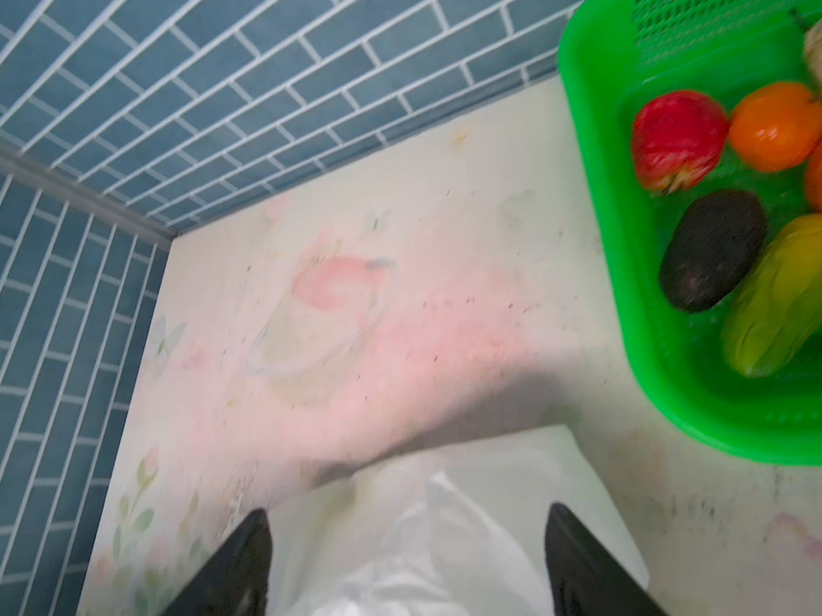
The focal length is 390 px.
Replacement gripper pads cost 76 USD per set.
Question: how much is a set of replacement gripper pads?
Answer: 76 USD per set

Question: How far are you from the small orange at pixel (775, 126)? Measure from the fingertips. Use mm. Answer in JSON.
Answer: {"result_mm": 375}

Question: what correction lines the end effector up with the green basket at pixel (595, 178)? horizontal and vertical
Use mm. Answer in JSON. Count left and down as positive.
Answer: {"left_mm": -151, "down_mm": -29}

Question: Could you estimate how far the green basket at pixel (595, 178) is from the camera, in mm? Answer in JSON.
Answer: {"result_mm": 299}

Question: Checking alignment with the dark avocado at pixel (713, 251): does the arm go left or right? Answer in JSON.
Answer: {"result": "right"}

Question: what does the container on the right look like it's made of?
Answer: It looks like it's made of plastic.

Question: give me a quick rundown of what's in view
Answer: A pale surface with a faded floral pattern sits in a corner against blue-grey brick-style tiled walls. A green basket holding fruit is on the right. A crumpled white sheet or bag is at the bottom, between two dark gripper fingers.

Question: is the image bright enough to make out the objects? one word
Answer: Yes

